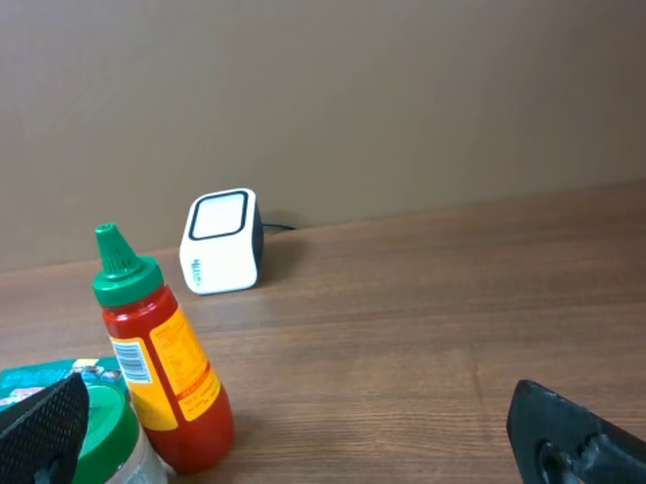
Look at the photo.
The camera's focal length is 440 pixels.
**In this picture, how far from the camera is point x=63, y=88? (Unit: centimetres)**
Depth: 56.7 centimeters.

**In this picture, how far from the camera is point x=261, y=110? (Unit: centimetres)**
Depth: 56.8 centimeters.

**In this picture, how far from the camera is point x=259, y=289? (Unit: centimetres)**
Depth: 50.7 centimeters.

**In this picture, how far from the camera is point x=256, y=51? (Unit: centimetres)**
Depth: 53.4 centimeters.

